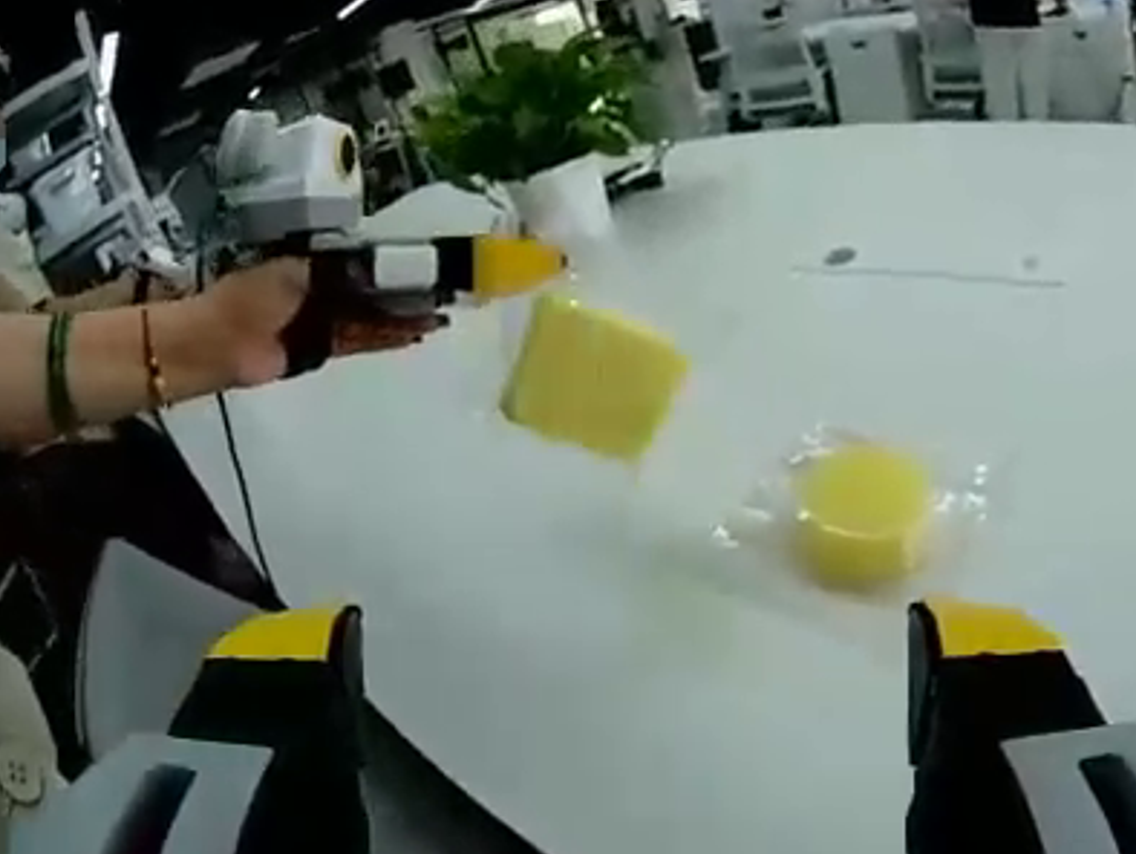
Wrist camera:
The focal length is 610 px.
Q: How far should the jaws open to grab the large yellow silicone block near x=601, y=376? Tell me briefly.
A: Looks like 8.5 cm.
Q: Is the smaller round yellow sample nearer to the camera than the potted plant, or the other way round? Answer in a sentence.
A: The smaller round yellow sample is closer.
